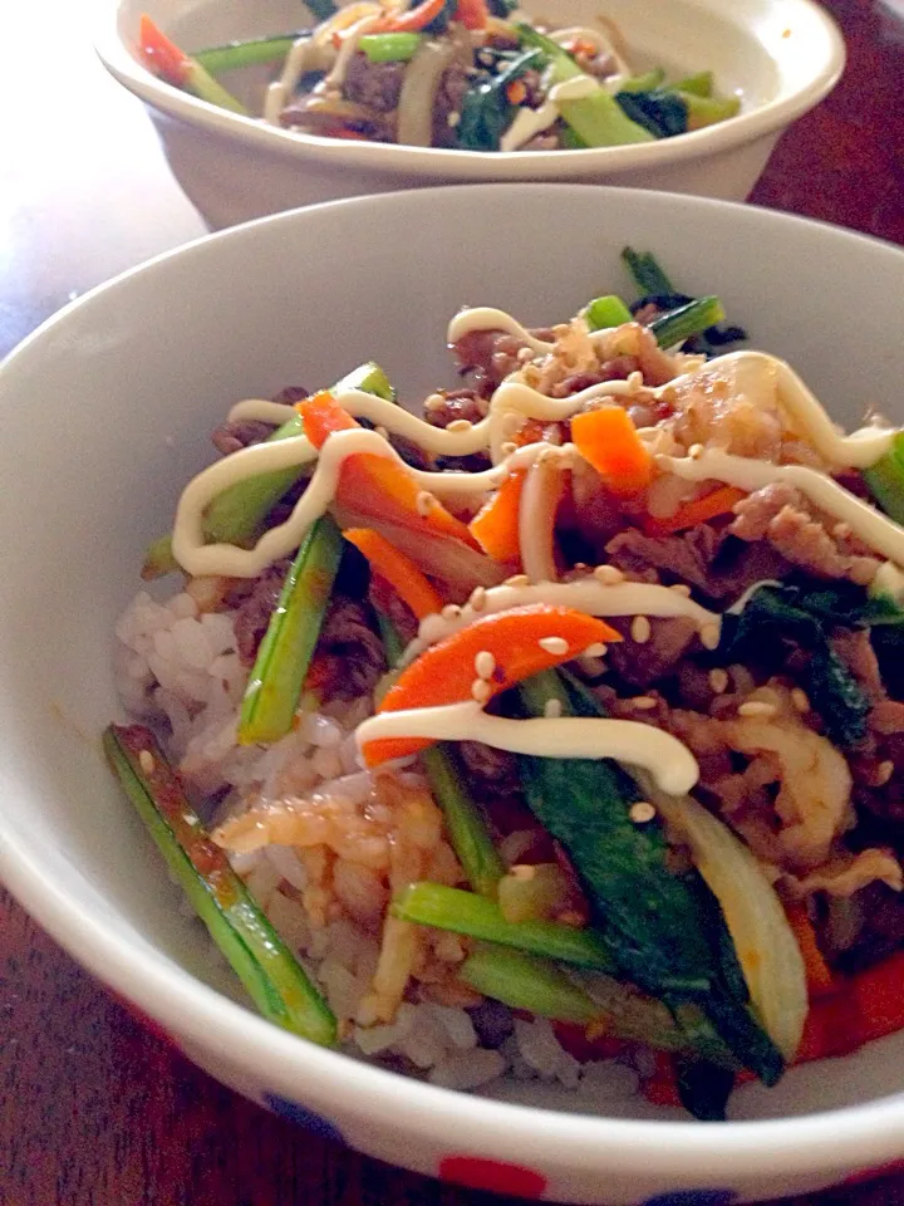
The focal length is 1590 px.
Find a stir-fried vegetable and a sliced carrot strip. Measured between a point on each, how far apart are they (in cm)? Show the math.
Stir-fried vegetable: at (640, 886), depth: about 19.3 cm
Sliced carrot strip: at (506, 653), depth: about 19.8 cm
Difference in the image plane: about 3.2 cm
Depth difference = 19.8 - 19.3 = 0.5 cm
Straight-line distance = sqrt(difference in the image plane^2 + depth difference^2) = sqrt(3.2^2 + 0.5^2) = 3.2 cm
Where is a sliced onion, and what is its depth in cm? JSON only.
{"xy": [745, 916], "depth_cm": 19.1}
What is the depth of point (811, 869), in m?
0.199
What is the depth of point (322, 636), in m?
0.225
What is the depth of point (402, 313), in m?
0.279
